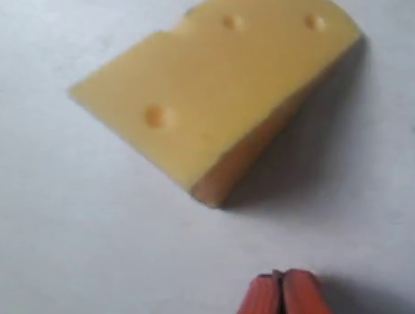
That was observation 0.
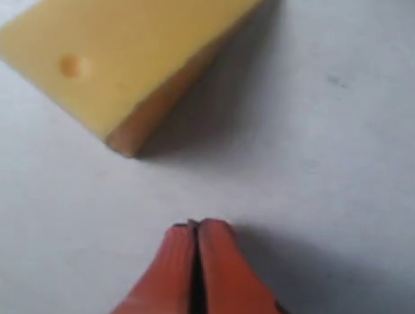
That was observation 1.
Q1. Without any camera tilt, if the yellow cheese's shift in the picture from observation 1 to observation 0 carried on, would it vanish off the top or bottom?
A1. Bottom

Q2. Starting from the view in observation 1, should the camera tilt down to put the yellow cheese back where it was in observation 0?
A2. No

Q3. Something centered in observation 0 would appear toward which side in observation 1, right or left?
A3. Left

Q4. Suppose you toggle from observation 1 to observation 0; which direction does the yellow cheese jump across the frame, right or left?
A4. Right

